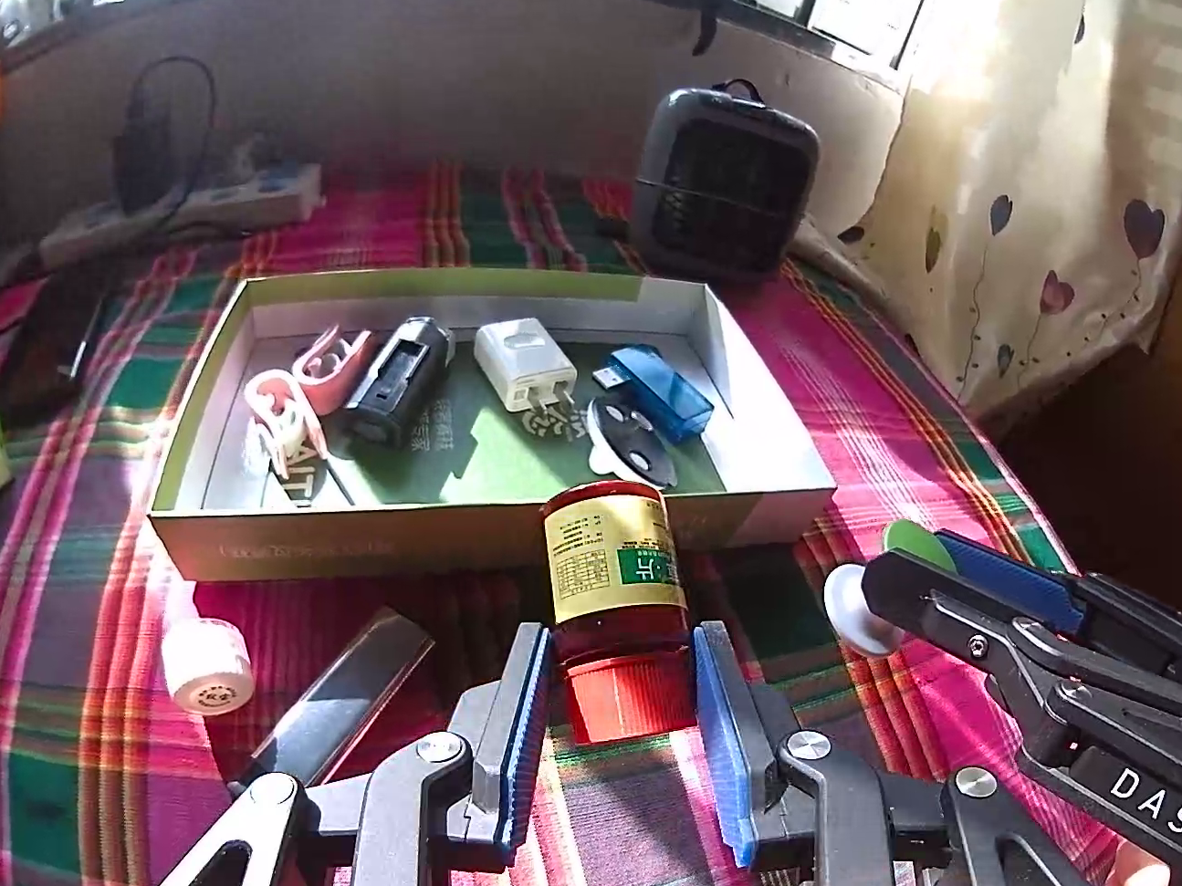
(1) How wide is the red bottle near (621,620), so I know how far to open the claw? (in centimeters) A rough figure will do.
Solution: 3
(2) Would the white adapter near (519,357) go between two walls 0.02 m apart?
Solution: no
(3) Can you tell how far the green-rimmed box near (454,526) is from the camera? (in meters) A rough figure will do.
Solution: 0.16
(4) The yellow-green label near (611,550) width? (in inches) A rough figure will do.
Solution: 1
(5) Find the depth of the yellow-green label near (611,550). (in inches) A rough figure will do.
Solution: 5
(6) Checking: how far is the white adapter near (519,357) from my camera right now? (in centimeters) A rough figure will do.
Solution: 23
